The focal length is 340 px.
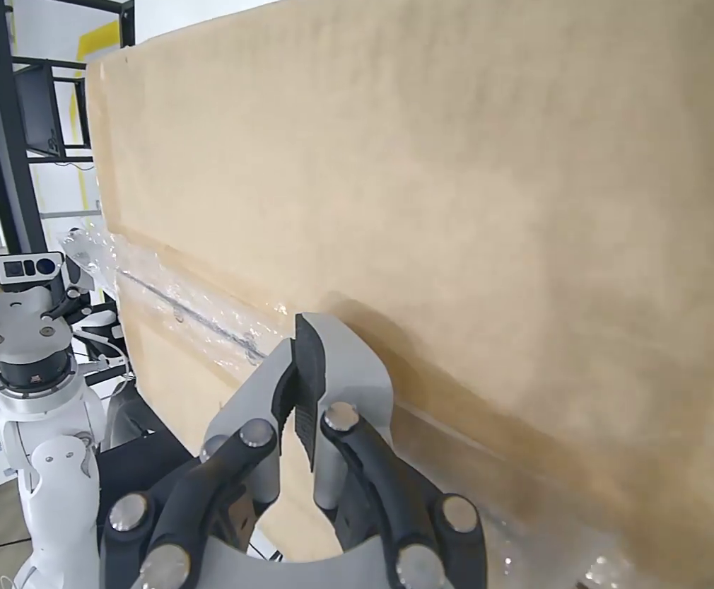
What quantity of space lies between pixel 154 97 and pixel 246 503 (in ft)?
0.519

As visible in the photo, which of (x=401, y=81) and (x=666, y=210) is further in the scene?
(x=401, y=81)

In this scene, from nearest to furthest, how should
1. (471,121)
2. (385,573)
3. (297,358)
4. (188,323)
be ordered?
1. (385,573)
2. (471,121)
3. (297,358)
4. (188,323)

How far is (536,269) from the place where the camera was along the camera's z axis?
8.1cm

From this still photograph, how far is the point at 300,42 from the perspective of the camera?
97 mm

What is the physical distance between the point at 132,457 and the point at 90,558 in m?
0.404

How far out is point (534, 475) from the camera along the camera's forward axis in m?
0.092

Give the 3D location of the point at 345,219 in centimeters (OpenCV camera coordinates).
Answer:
(-0.4, -2.1, 10.4)

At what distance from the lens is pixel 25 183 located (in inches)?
18.77

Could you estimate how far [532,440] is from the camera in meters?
0.091

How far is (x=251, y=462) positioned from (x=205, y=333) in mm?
107

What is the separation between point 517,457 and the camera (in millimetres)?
92

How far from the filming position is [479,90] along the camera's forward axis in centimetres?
7.7

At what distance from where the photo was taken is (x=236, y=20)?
0.106m

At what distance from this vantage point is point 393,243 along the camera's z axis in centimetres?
10.0

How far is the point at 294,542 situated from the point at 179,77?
0.727 feet

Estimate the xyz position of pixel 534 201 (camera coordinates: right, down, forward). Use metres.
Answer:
(0.037, -0.019, 0.077)

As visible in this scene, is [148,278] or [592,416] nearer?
[592,416]

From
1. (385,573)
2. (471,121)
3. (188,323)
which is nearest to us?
(385,573)

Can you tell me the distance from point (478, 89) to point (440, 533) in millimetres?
89

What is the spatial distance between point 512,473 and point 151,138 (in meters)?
0.184

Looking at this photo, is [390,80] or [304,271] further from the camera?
[304,271]

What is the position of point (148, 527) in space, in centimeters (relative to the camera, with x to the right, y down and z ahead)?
(-4.0, 4.5, 5.6)
